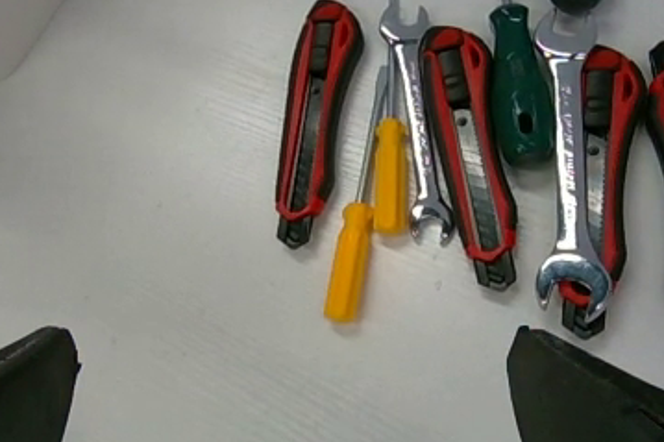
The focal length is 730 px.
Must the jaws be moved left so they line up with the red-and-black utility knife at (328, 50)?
nope
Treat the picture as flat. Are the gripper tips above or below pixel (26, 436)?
above
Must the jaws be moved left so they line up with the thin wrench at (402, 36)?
nope
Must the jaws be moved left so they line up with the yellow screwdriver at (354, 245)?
nope
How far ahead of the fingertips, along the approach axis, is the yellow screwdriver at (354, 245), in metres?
approximately 0.180 m
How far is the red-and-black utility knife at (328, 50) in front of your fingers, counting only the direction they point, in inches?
approximately 11.4 in
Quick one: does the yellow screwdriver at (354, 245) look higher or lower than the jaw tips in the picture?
higher
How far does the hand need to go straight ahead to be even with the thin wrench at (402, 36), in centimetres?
approximately 29.6 cm
